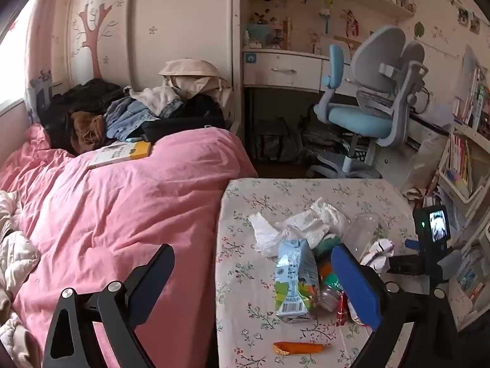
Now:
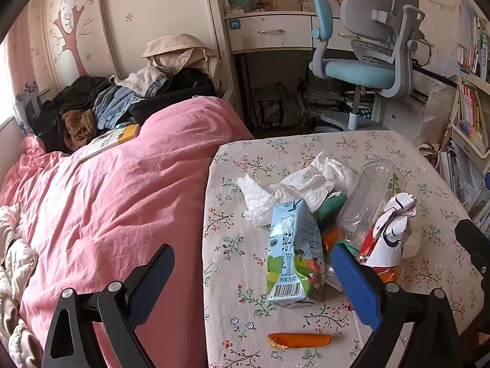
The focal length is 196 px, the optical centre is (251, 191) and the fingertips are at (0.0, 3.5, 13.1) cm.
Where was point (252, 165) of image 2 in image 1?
[260, 203]
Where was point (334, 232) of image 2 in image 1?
[327, 266]
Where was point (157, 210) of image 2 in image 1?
[175, 233]
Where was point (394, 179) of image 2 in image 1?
[378, 228]
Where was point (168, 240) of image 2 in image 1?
[185, 261]
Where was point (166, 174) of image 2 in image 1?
[184, 201]
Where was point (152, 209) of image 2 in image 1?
[171, 232]
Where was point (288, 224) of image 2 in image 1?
[293, 258]
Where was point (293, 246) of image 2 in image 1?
[297, 275]
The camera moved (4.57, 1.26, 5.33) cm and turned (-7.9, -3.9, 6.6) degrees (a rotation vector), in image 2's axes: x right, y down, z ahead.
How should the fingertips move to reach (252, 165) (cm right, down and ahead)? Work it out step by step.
In image 1: (260, 203)
Lens distortion: small
With the camera's turn undone = (260, 203) rotated by (7.9, 3.9, -6.6) degrees = (273, 174)
Parallax in x = 273 - 252 = 21 px
Pixels from centre = 273 - 251 = 22 px
Depth = (focal length * move right - pixels from centre * move ahead) / parallax = (196 * 4.57 - 22 * 5.33) / 21 = (895.72 - 117.26) / 21 = 778.46 / 21 = 37.1 cm
Right of the camera = (x - centre x) * depth / focal length = (252 - 251) * 37.1 / 196 = 0.2 cm
Down from the camera = (y - centre y) * depth / focal length = (165 - 191) * 37.1 / 196 = -4.9 cm
Offset = (right, down, depth) - fingertips = (0.2, -4.9, 37.1) - (0.0, 3.5, 13.1) = (0.2, -8.4, 24.0) cm
Between the fingers? no
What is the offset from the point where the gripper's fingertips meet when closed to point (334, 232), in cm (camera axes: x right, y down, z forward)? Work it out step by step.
In image 1: (327, 266)
Lens distortion: too large to triangulate
Estimated depth: about 22.6 cm
Right of the camera: about 10.4 cm
Down from the camera: about 5.2 cm
Offset = (right, down, depth) - fingertips = (10.4, 5.2, 22.6) - (0.0, 3.5, 13.1) = (10.4, 1.7, 9.5) cm
Between the fingers? no
